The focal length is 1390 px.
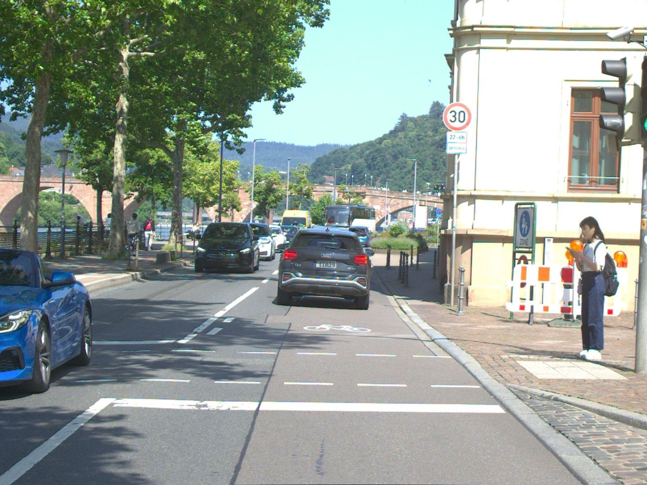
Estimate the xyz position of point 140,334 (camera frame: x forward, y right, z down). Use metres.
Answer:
(19.20, -2.53, 1.26)

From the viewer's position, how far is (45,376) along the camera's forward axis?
1215 cm

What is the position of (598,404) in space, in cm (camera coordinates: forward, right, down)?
(1157, 230, 135)

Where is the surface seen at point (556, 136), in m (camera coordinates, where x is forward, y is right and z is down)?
(28.16, 4.74, -2.14)

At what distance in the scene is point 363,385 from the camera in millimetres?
13402

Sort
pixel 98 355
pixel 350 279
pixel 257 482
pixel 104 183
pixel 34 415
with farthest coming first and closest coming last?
pixel 104 183, pixel 350 279, pixel 98 355, pixel 34 415, pixel 257 482

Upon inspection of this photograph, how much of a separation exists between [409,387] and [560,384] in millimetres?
1500

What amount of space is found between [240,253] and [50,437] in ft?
106

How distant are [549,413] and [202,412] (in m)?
2.85

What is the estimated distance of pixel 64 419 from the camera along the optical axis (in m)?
10.7

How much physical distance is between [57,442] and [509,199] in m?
19.7

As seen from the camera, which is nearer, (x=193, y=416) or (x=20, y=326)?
(x=193, y=416)

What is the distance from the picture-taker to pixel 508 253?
2826 cm

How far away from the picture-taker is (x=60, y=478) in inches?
326

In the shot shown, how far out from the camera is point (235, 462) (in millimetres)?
8910

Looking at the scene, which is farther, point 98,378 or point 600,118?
point 600,118

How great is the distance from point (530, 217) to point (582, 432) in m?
15.0

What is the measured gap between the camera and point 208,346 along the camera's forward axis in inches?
674

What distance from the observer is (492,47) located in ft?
92.9

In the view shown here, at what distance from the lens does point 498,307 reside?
92.6 ft

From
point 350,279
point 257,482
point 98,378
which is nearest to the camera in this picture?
point 257,482

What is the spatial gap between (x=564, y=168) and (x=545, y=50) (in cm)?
241

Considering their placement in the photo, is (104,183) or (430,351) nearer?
(430,351)
